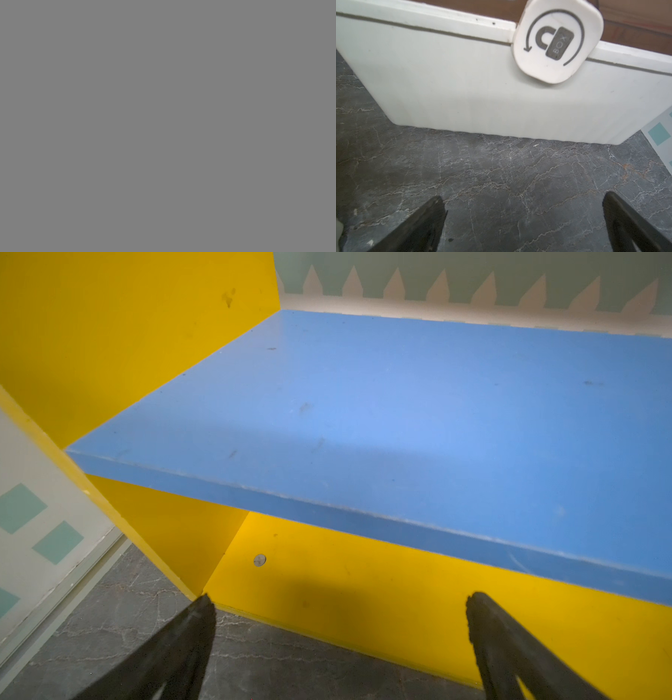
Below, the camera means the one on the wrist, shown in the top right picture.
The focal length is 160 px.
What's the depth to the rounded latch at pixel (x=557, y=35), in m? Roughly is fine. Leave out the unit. 0.10
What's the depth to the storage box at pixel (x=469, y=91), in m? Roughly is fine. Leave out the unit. 0.15
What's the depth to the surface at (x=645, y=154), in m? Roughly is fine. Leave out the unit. 0.22
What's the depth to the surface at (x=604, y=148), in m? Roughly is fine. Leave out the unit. 0.22
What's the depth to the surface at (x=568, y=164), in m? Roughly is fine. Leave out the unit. 0.20
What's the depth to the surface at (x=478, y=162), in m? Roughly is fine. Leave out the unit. 0.19
